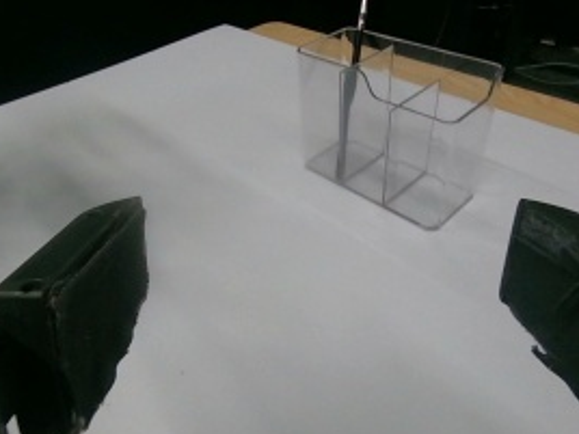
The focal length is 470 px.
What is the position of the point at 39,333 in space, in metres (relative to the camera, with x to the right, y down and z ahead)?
(-0.033, 0.016, 0.062)

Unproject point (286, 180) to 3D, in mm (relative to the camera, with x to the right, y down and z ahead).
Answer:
(-3, -30, 384)

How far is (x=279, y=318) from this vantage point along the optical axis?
0.280m

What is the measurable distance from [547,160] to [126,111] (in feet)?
1.333

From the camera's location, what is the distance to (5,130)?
0.480m

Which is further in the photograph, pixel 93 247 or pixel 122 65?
pixel 122 65

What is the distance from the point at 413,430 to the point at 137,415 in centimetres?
13.7

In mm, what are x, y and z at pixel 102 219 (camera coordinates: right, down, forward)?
(-33, 0, 81)

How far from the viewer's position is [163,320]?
0.284 m

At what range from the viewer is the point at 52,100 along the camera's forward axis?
0.526 metres

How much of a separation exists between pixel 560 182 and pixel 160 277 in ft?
0.993

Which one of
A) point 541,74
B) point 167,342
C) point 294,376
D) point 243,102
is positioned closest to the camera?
point 294,376

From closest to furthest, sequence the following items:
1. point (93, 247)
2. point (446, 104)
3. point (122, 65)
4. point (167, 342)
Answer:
point (93, 247) → point (167, 342) → point (446, 104) → point (122, 65)

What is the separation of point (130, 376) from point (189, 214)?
13.5 centimetres

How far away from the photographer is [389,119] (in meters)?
0.297

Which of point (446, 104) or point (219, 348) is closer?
point (219, 348)

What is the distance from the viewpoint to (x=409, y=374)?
24.9cm

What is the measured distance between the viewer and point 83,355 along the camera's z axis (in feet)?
0.225

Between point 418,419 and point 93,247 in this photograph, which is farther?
point 418,419

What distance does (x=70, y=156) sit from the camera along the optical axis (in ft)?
1.422

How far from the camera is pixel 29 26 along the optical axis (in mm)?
849

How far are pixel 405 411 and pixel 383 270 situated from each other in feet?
0.304
